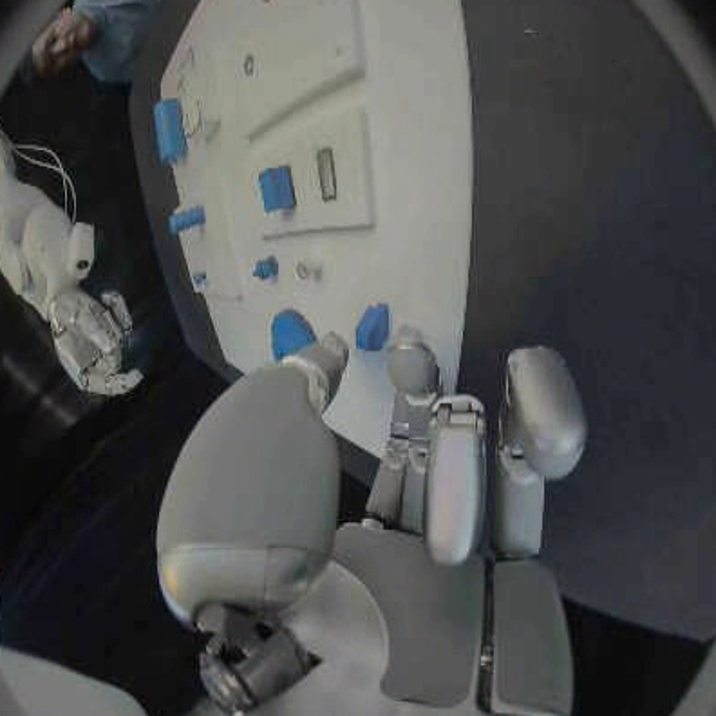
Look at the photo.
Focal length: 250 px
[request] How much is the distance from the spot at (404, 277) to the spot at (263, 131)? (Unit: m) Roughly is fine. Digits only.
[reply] 0.13
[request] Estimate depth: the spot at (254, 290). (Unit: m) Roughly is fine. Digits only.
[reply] 0.24
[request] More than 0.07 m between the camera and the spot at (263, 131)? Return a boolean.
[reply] true
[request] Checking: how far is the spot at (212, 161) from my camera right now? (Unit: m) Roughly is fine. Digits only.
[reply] 0.19
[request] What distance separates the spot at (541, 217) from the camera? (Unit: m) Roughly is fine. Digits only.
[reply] 0.08
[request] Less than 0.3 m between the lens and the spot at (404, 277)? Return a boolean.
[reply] true
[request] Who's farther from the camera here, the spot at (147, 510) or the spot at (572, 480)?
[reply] spot at (147, 510)
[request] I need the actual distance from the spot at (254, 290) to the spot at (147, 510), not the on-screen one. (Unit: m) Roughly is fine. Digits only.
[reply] 0.67
